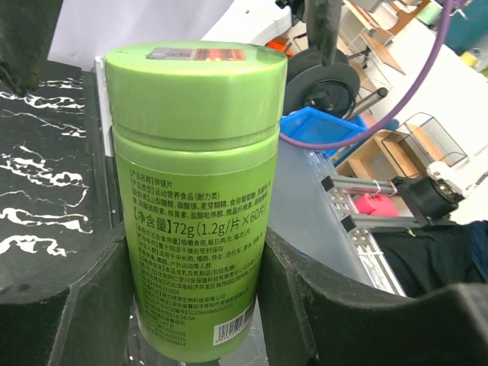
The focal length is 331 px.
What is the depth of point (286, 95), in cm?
76.1
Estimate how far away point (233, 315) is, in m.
0.112
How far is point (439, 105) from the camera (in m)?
1.982
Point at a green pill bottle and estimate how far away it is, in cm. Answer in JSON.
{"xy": [200, 190], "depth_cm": 8.2}
